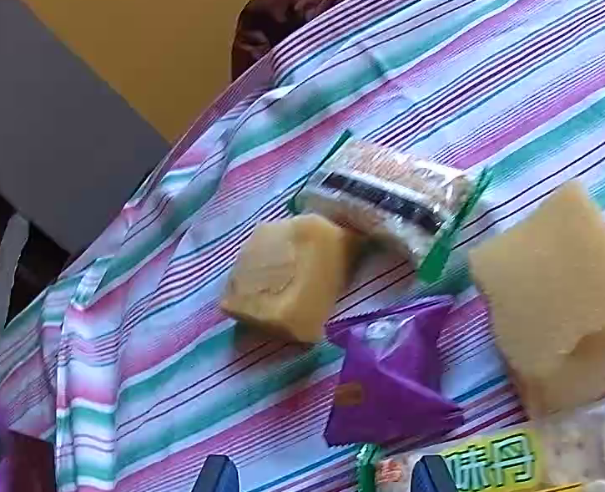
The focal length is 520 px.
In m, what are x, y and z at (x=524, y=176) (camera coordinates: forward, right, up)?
(0.229, 0.105, 0.036)

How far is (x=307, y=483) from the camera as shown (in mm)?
210

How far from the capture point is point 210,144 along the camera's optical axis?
427 millimetres

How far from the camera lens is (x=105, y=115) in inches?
35.68

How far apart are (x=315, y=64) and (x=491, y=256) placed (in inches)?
10.20

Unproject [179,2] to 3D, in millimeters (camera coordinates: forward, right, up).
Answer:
(790, -208, 420)

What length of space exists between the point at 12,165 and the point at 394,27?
91.6 cm

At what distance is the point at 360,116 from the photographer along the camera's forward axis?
0.331m

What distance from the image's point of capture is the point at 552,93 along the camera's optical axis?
0.243 m

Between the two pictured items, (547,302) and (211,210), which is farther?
(211,210)

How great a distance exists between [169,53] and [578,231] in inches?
32.64

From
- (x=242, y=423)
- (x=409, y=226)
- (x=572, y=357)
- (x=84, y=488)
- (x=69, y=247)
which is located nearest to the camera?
(x=572, y=357)

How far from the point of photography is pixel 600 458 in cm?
12.8

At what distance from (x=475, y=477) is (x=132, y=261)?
0.343 meters

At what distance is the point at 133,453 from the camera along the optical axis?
29.2 centimetres

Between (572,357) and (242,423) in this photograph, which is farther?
(242,423)

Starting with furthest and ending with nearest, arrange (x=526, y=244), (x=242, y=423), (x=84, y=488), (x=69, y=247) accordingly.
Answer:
(x=69, y=247) > (x=84, y=488) > (x=242, y=423) > (x=526, y=244)

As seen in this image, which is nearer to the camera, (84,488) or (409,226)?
(409,226)

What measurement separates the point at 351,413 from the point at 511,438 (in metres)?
0.063

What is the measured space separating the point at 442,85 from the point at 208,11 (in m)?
0.634

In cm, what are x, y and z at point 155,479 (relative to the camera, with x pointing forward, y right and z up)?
(26.6, -8.7, -13.2)

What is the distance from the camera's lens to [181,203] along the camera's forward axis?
38.8 centimetres

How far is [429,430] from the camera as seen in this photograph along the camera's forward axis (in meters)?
0.176
